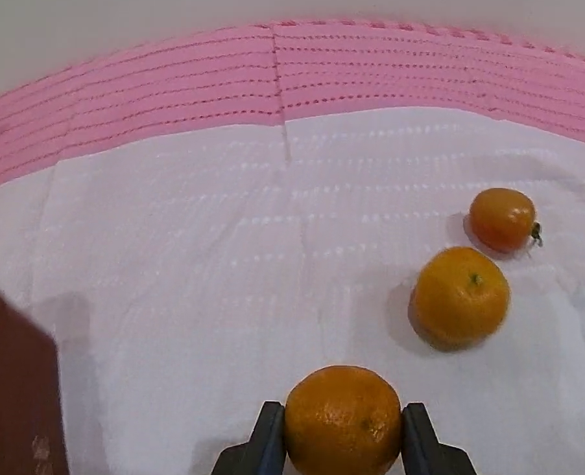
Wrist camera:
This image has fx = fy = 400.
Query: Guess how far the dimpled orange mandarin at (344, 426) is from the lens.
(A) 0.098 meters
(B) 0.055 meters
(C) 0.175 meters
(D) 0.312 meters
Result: (A)
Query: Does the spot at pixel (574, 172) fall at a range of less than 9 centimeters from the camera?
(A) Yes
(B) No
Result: (B)
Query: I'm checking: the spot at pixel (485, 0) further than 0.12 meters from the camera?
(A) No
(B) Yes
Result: (B)
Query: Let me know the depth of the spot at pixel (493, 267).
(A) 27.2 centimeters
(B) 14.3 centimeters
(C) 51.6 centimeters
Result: (B)
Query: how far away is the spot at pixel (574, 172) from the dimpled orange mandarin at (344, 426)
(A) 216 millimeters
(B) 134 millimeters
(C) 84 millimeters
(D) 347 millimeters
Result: (A)
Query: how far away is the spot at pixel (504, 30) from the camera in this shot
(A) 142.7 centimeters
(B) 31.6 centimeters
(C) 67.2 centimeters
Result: (B)
